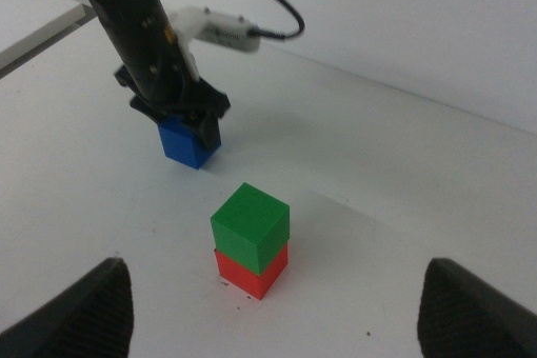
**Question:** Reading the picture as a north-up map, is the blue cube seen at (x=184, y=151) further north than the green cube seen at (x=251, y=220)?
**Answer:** yes

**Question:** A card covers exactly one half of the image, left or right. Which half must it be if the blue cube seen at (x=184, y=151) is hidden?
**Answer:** left

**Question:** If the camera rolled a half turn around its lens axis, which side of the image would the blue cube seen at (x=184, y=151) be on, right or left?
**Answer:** right

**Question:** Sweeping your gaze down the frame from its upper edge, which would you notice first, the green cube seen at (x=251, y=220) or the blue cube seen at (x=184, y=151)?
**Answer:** the blue cube

